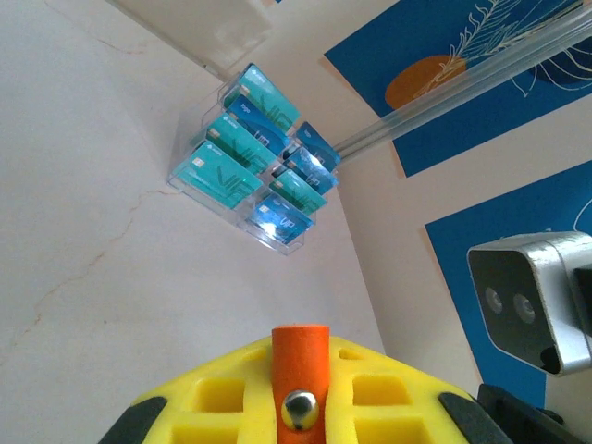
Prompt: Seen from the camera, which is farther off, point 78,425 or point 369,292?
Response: point 369,292

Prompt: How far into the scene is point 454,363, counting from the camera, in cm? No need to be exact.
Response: 66

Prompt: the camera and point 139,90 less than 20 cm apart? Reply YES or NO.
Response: NO

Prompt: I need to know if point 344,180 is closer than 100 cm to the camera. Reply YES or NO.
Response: YES

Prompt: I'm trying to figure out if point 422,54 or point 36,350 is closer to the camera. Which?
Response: point 36,350

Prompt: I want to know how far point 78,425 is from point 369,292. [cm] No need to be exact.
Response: 62

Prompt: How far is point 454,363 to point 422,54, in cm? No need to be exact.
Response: 56

